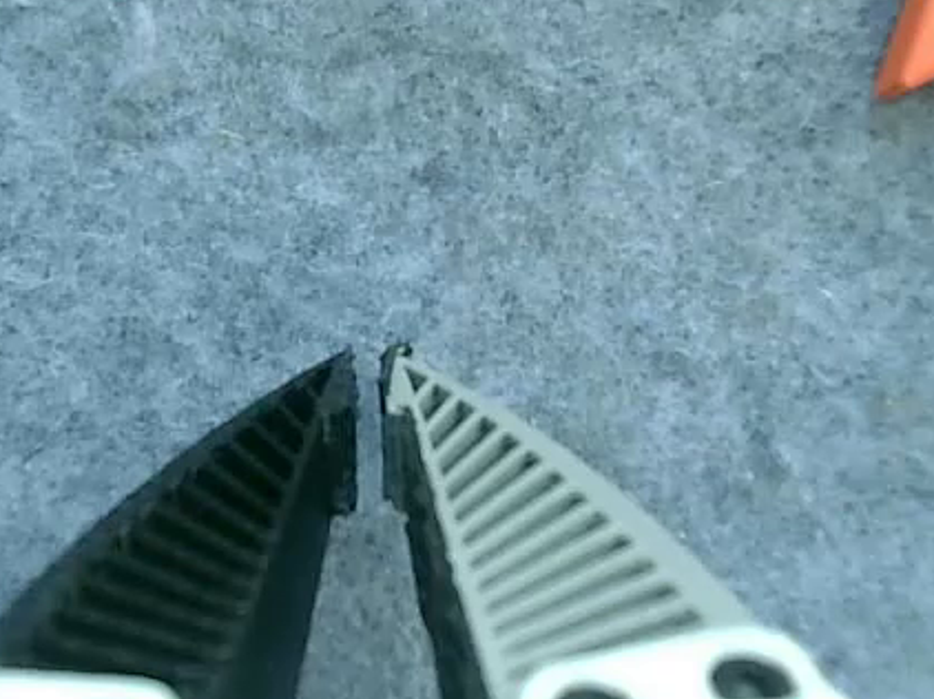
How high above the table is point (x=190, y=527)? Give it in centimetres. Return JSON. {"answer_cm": 3.9}
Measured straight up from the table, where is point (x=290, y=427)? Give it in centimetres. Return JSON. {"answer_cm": 2.2}
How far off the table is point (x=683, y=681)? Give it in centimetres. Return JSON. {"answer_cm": 6.0}
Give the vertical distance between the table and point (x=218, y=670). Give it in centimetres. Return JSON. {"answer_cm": 5.4}
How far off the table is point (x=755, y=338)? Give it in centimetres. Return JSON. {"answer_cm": 0.0}
